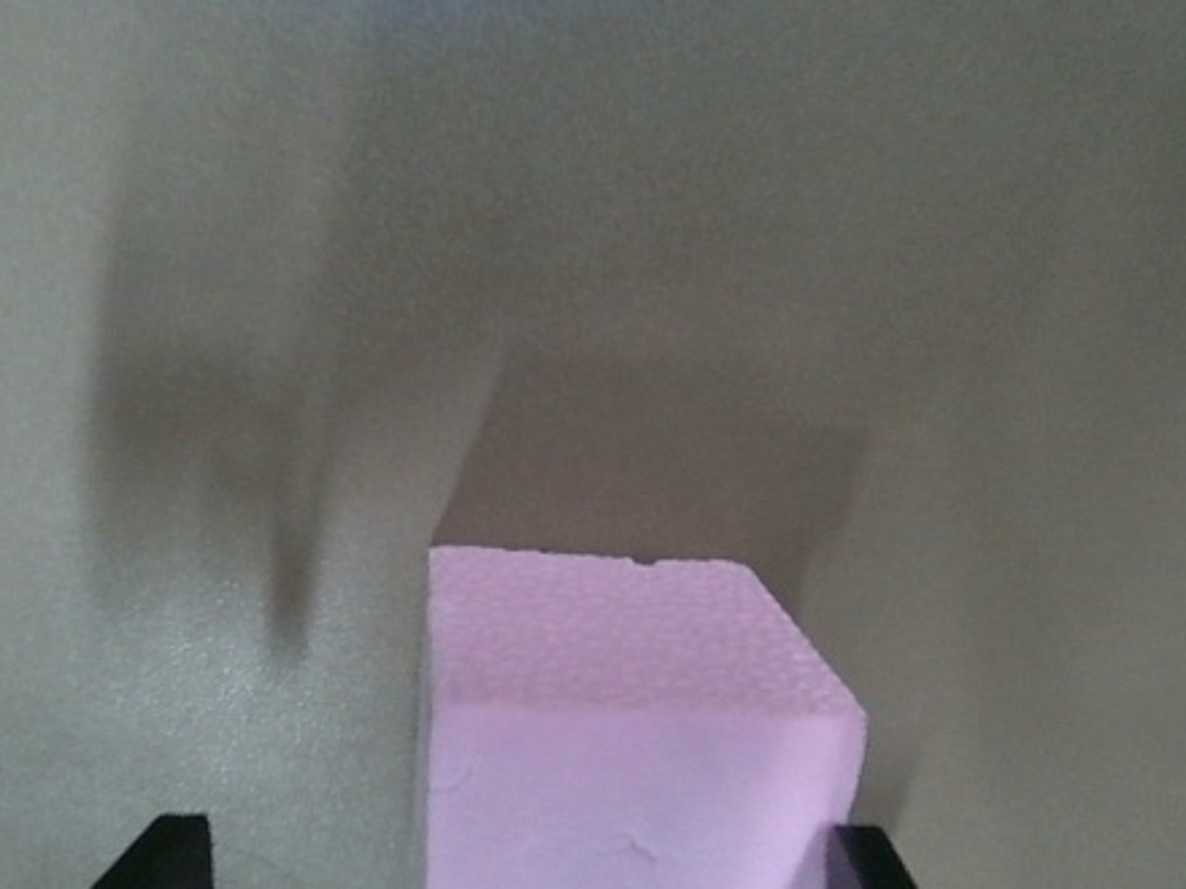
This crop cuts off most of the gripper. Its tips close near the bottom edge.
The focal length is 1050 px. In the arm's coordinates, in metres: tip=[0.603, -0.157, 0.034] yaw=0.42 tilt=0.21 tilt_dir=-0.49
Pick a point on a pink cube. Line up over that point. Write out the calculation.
Pink cube: at (617, 852)
Where the gripper would land: (521, 880)
Error right in the picture ≈ 0.013 m
Error up in the picture ≈ 0.015 m
Picture right, in the arm's axes = (cos(yaw), sin(yaw)) = (cos(0.42), sin(0.42)) = (0.913, 0.408)
Picture up, in the arm's axes = (-sin(yaw), cos(yaw)) = (-0.408, 0.913)
Move = error right * picture right + error up * picture up = 0.013 * (0.913, 0.408) + 0.015 * (-0.408, 0.913) = (0.006, 0.019) m
Target = tip + move = (0.603, -0.157) + (0.006, 0.019) = (0.609, -0.138) m
Length of the move = sqrt(0.006^2 + 0.019^2) = 0.01992 m
Lined up to begin with (within 0.02 m)? 0.01992 < 0.02, so yes
